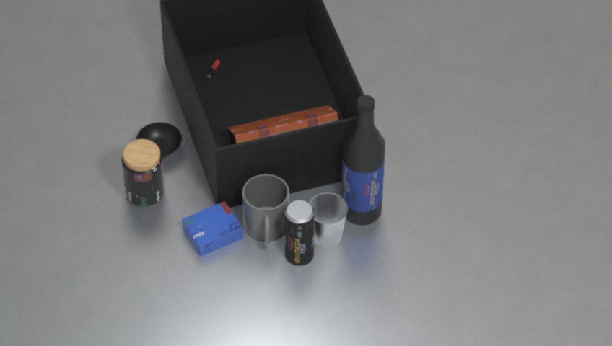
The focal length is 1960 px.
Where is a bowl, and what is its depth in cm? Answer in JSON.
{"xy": [162, 137], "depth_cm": 376.4}
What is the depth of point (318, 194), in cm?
357.1
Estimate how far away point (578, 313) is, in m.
3.507
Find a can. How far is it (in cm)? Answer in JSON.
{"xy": [299, 232], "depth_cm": 349.0}
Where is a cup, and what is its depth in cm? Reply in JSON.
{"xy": [328, 218], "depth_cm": 361.4}
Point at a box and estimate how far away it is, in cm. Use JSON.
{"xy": [212, 228], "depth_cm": 358.7}
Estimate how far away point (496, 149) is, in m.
3.755
